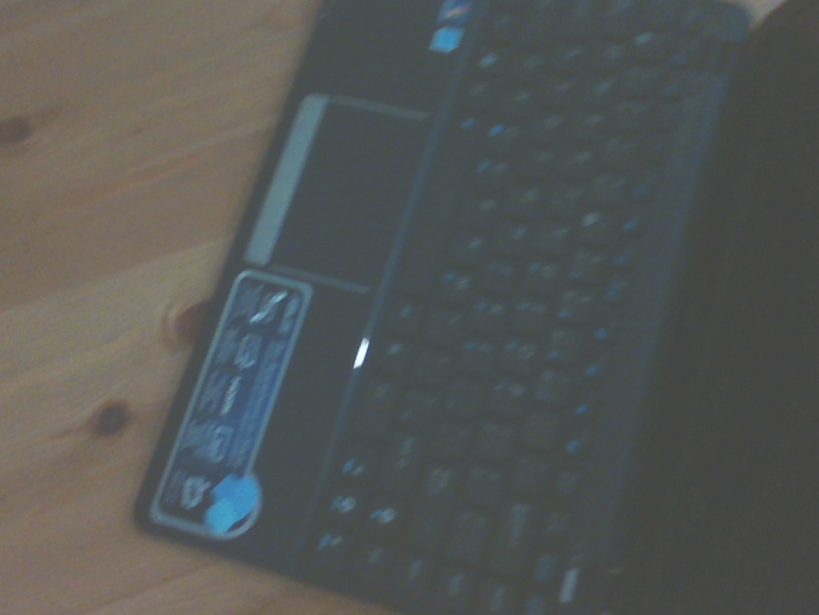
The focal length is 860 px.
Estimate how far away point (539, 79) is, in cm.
40.7
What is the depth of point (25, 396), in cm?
39.5
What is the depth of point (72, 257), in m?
0.412
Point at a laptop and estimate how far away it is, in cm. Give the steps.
Position in the image: (415, 410)
Endpoints: (244, 217), (675, 339)
Size in pixels = sqrt((675 - 244)^2 + (339 - 217)^2) = 448 px
Actual size: about 20.0 cm
Distance from the camera = focal length * actual size / size in pixels = 860 * 20.0 / 448 = 38.4 cm
